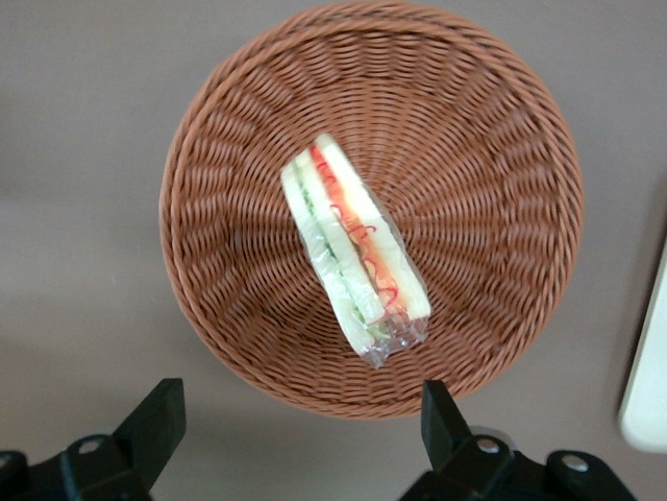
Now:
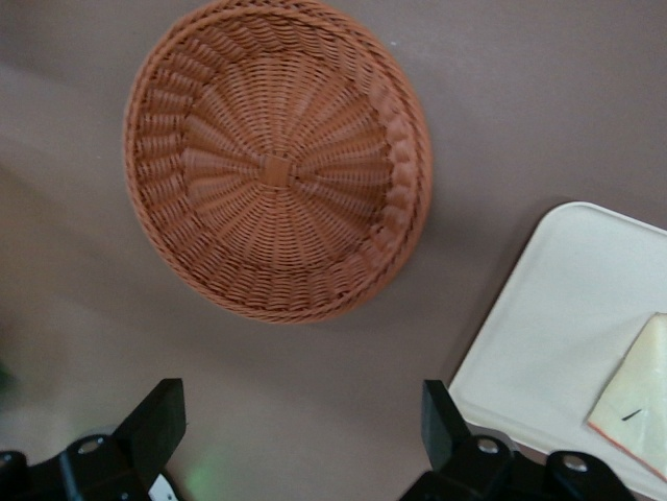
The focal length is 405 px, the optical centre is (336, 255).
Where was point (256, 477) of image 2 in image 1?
out of view
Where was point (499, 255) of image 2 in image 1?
[636, 252]
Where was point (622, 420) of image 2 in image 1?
out of view
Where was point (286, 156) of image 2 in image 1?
hidden
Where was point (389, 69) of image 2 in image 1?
[505, 67]
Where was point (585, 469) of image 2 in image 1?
on the gripper
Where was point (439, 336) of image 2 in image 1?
[588, 367]
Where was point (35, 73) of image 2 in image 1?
[0, 197]
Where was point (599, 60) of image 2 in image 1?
out of view
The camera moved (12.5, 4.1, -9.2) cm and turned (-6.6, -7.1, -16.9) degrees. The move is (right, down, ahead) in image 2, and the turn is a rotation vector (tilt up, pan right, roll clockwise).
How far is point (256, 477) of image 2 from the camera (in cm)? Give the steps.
Match in image 1: out of view, so can't triangulate
Depth ≈ 56.3 cm
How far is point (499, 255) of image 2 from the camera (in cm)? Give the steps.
Match in image 1: (636, 252)
Lens distortion: small
Without the rotation = (636, 252) rotated by (6.6, 7.1, 16.9) degrees = (713, 308)
Disparity in x = 713 − 499 = 214 px
Pixels from centre = 713 − 336 = 377 px
Depth = (focal length × move right − pixels from centre × move ahead) / disparity = (405 × 12.5 − 377 × (-9.2)) / 214 = (5062.5 − (-3468.4)) / 214 = 8530.9 / 214 = 39.9 cm
